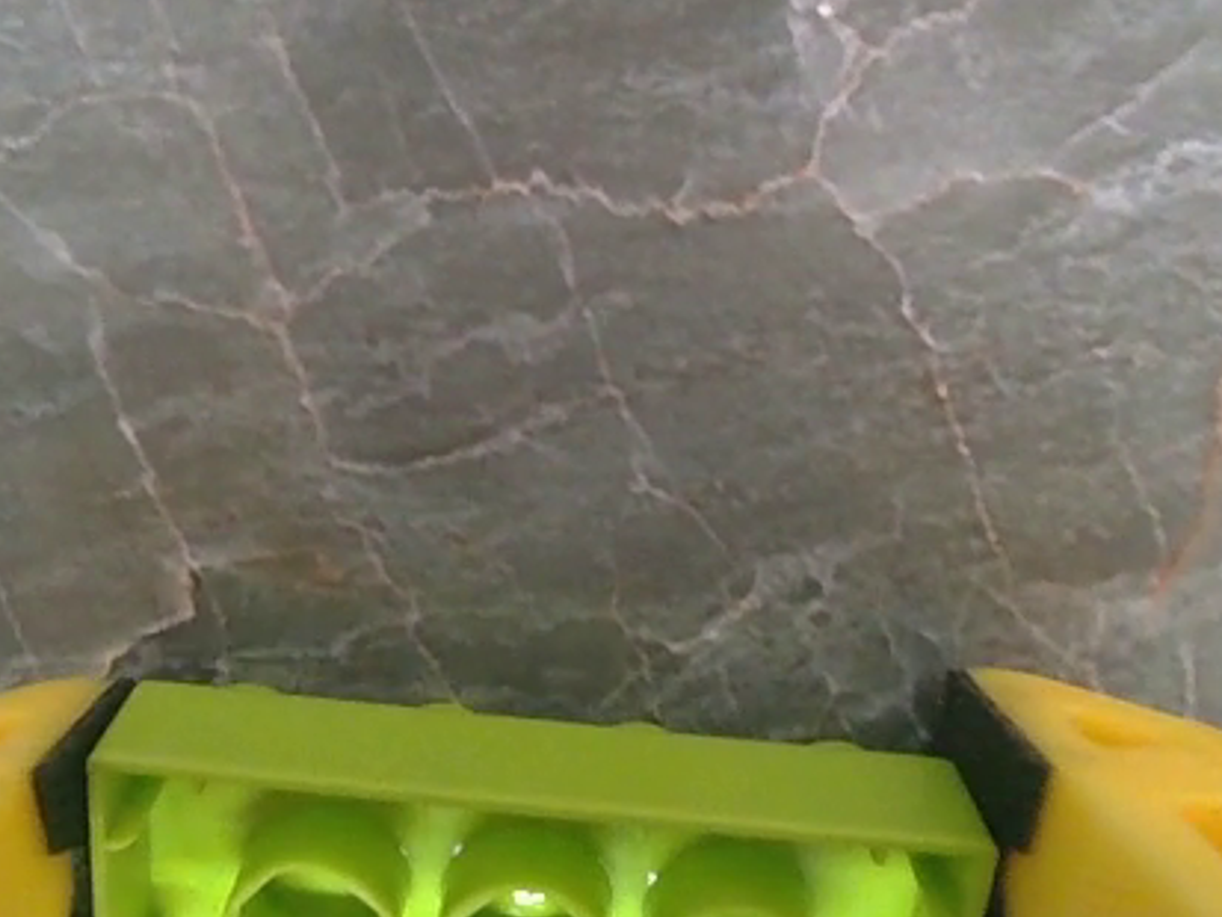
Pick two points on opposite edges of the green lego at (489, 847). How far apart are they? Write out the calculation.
Real size ≈ 6.4 cm
Edges: (93, 847), (992, 847)
Size in pixels = 992 − 93 = 899 px
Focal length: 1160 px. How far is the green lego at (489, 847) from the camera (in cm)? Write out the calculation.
Depth = focal length × real size ÷ size in pixels = 1160 × 6.4 ÷ 899 = 8.3 cm
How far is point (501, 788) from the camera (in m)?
0.082
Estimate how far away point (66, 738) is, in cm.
8.1
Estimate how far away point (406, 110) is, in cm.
8.2
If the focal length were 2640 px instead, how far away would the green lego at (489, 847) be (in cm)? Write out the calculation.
Depth = focal length × real size ÷ size in pixels = 2640 × 6.4 ÷ 899 = 18.8 cm
